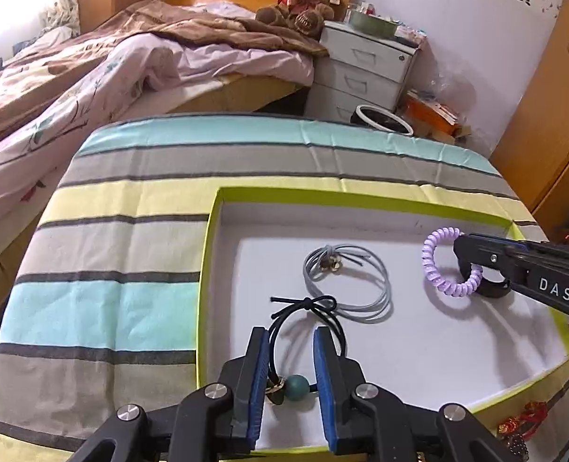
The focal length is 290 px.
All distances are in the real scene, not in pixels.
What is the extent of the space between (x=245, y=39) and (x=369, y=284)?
1042mm

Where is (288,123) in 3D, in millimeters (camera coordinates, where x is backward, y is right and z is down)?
(-318, 3, -124)

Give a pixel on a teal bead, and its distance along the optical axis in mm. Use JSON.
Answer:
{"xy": [296, 387], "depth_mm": 121}

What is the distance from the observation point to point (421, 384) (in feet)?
0.455

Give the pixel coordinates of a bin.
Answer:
(383, 120)

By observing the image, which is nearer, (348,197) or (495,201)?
(348,197)

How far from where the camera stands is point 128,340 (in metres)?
0.132

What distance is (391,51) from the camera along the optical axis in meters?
0.942

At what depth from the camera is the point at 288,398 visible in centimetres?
12.1

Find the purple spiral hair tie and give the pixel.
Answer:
[447, 266]

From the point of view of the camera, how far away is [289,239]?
200mm

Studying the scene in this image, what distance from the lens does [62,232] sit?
0.171m

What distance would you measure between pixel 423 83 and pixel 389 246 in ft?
4.893

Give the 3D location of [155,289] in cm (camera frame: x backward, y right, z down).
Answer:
(-15.8, -7.7, 3.4)

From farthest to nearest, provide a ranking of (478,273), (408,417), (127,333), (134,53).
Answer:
(134,53) > (478,273) > (127,333) > (408,417)

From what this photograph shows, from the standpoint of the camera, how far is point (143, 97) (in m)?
0.589

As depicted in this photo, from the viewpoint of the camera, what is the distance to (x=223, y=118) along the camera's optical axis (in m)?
0.306

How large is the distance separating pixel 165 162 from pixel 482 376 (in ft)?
1.012

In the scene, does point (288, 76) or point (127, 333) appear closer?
point (127, 333)

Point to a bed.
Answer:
(61, 73)

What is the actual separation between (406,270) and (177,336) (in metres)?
0.160
